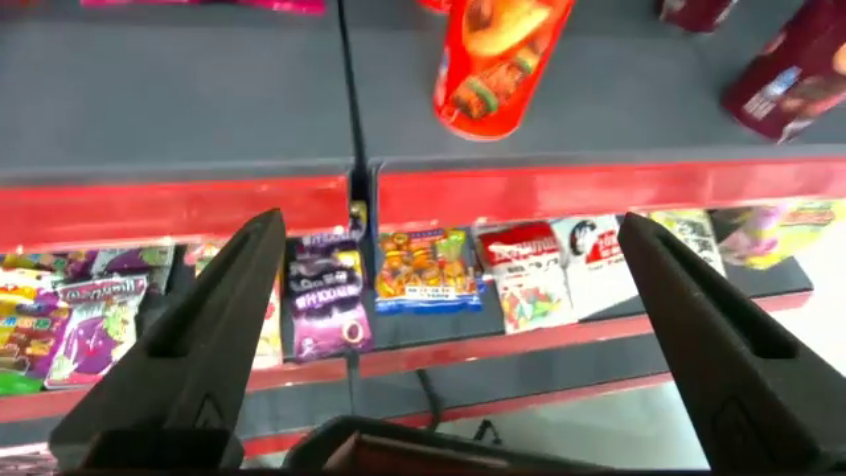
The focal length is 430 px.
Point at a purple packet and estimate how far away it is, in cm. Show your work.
Pixel: (324, 304)
Edge pixels: (327, 258), (334, 355)
Apparent span = √((334 - 327)² + (355 - 258)²) = 97 px
Real span ≈ 15.1 cm
Distance from the camera = focal length × real span / apparent span = 430 × 15.1 / 97 = 66.9 cm
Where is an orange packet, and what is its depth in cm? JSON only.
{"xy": [423, 270], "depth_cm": 66.2}
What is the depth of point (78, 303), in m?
0.569
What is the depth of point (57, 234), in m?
0.241
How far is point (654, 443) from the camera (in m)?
1.197
